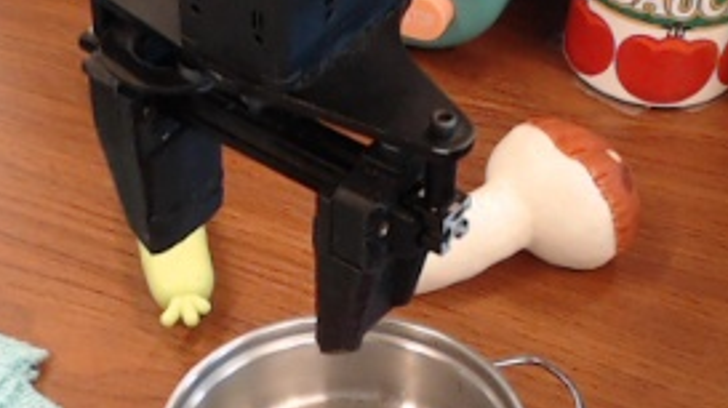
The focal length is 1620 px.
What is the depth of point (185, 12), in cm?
32.5
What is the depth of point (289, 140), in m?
0.339
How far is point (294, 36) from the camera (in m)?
0.316
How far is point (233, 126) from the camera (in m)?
0.348
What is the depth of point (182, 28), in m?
0.329
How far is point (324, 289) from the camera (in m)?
0.347
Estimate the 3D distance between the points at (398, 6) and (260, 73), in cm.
3.9
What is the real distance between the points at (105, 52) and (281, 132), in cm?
4.5
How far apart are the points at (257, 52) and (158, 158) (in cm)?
5.8
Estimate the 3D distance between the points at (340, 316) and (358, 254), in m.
0.022
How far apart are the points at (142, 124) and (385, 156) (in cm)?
6.3
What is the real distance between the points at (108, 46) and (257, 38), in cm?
5.2
